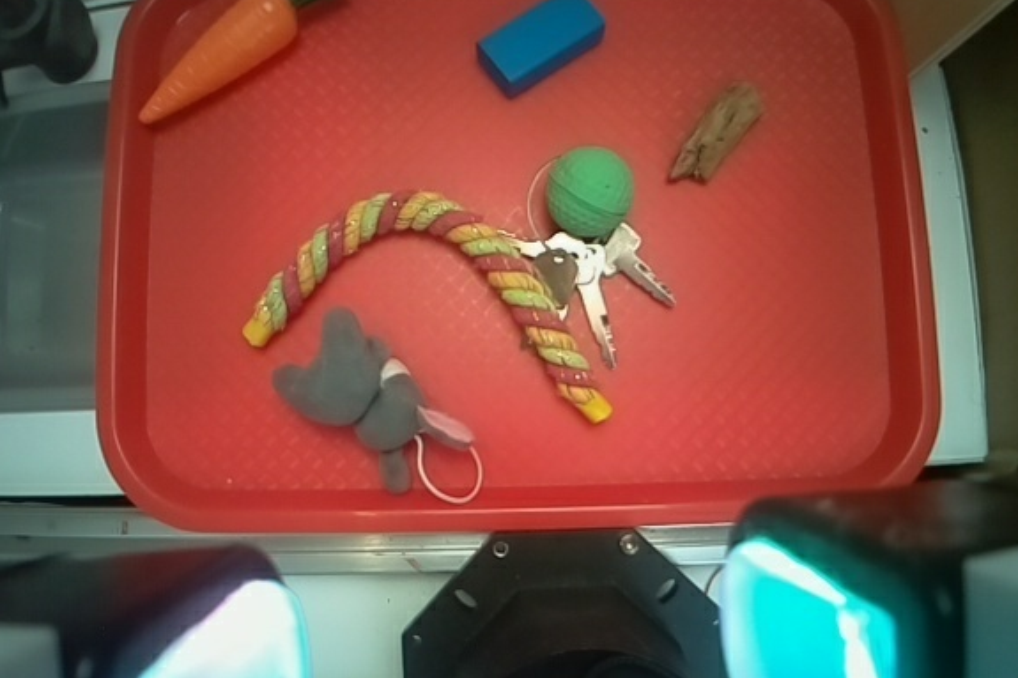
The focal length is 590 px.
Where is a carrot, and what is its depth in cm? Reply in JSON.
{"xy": [232, 50], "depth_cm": 27.6}
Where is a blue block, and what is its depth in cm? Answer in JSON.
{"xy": [540, 38], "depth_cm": 28.1}
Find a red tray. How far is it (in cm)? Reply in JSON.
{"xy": [797, 425], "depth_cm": 28.4}
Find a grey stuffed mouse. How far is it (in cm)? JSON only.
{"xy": [358, 390], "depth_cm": 24.7}
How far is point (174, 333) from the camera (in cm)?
28.0
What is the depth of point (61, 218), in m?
0.287
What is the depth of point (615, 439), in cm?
28.1
